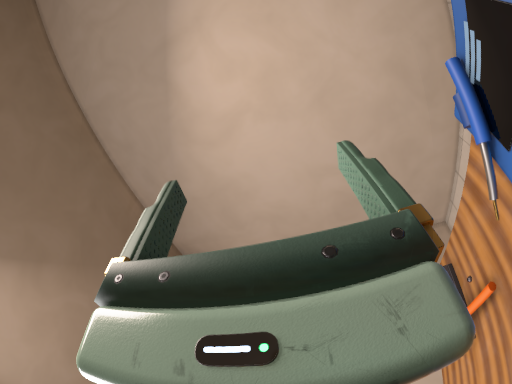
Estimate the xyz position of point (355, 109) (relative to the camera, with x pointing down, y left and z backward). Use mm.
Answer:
(-486, -586, -1196)

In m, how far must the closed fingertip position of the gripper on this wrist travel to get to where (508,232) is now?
0.422

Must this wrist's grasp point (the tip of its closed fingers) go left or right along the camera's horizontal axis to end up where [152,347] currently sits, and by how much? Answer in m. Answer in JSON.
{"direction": "left", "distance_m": 0.026}

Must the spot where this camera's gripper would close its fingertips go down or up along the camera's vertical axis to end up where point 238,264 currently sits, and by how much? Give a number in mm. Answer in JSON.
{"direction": "down", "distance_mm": 33}

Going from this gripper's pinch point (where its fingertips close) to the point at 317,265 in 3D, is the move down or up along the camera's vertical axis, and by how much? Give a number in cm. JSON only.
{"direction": "down", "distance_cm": 3.2}

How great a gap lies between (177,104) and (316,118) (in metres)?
0.879

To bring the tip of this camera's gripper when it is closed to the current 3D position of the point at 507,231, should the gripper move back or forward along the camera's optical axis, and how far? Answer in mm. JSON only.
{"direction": "forward", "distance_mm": 52}

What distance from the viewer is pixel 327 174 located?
150.0 centimetres

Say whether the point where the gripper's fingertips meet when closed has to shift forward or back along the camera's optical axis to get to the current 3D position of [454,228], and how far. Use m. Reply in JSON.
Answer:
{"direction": "forward", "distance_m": 0.257}

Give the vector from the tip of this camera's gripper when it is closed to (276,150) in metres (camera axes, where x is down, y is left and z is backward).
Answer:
(-0.255, -0.132, -1.300)

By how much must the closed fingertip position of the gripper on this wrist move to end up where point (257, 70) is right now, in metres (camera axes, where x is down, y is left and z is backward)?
(-0.668, -0.008, -1.002)

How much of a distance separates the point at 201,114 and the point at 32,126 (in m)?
1.272

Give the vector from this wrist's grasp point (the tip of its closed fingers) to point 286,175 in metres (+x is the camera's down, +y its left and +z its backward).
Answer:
(-0.101, -0.209, -1.405)

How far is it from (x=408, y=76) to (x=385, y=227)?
1.435 metres

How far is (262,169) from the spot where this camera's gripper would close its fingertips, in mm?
1413

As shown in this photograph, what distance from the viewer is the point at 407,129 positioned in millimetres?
1193

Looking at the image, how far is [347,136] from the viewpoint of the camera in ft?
4.297

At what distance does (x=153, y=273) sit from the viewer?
6.7 centimetres

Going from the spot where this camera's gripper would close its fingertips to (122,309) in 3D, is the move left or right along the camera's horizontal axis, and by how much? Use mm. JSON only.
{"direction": "left", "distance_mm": 42}

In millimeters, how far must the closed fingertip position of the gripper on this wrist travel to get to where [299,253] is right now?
97
